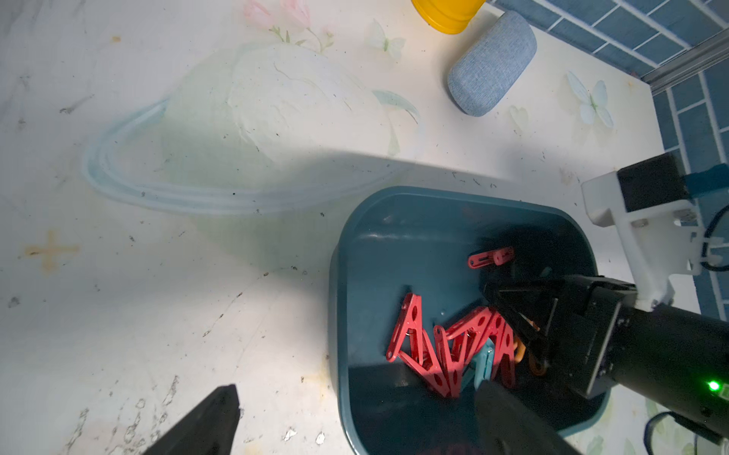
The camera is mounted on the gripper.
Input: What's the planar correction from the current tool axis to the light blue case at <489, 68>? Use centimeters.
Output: 14.0 cm to the right, 11.9 cm up
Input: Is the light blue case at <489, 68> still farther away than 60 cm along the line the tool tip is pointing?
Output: nope
